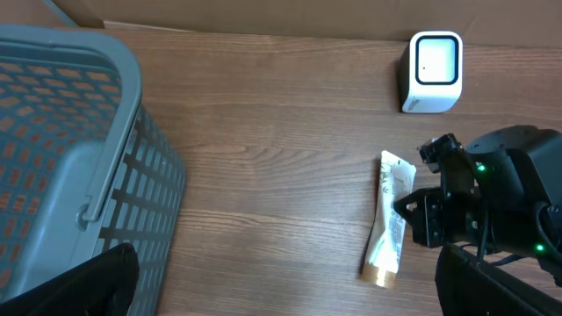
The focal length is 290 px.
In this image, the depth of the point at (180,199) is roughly 467 millimetres.
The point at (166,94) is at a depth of 578 millimetres.
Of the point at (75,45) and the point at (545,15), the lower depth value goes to the point at (75,45).
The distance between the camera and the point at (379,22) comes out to 558 millimetres.
